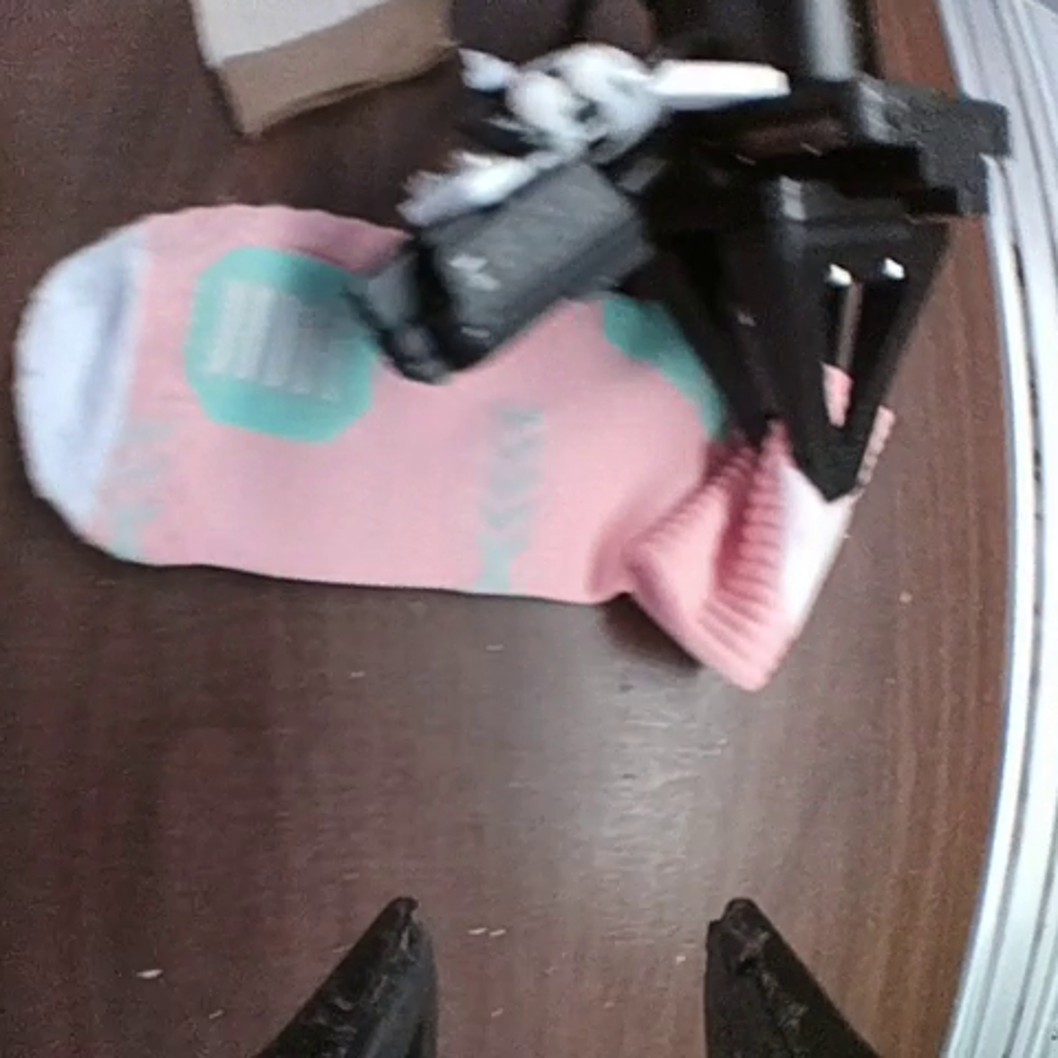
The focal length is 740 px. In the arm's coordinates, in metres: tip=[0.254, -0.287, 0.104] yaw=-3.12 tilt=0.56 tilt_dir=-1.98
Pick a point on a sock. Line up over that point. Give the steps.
Sock: at (214, 417)
Where the gripper would land: (475, 780)
Gap right in the picture ≈ -0.068 m
Gap up in the picture ≈ 0.089 m
Picture right, in the arm's axes = (cos(yaw), sin(yaw)) = (cos(-3.12), sin(-3.12)) = (-1.000, -0.022)
Picture up, in the arm's axes = (-sin(yaw), cos(yaw)) = (0.022, -1.000)
Move = gap right · picture right + gap up · picture up = -0.068 · (-1.000, -0.022) + 0.089 · (0.022, -1.000) = (0.070, -0.088) m
Target = tip + move = (0.254, -0.287) + (0.070, -0.088) = (0.324, -0.375) m
Length of the move = √(0.070² + (-0.088)²) = 0.112 m
Lined up already (within 0.02 m)? 0.112 ≥ 0.02, so no
